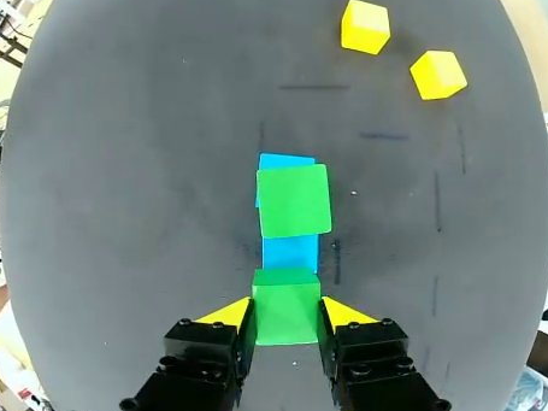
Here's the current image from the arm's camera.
Looking through the camera, pixel (432, 256) is about 0.16 metres away.
Pixel (102, 262) has a depth from the camera of 0.17 metres.
The direct distance between pixel (129, 351) and pixel (432, 256) works out to 0.26 metres.
The depth of pixel (216, 200) is 0.17 metres.
